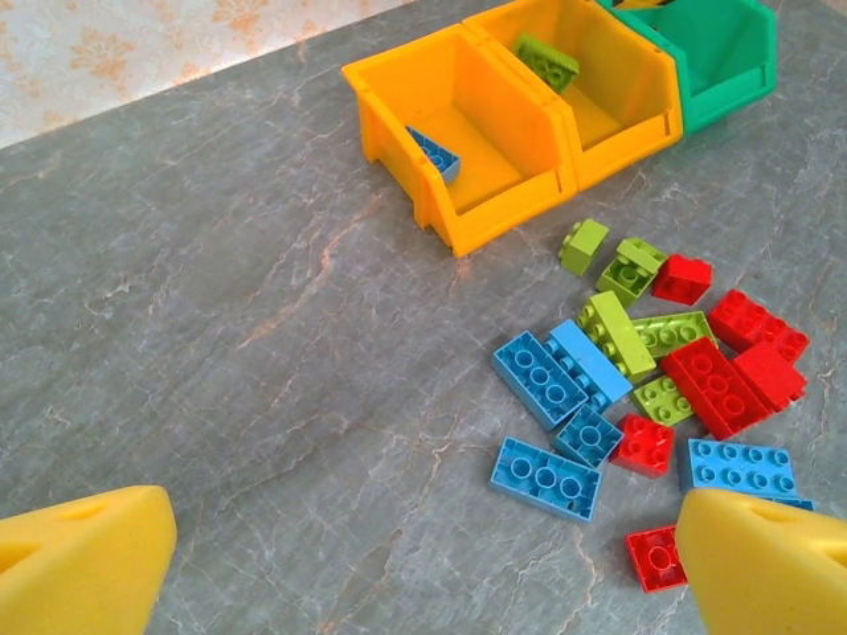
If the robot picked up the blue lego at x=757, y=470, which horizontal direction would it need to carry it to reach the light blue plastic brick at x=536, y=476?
left
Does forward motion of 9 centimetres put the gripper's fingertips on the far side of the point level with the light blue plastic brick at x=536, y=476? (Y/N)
N
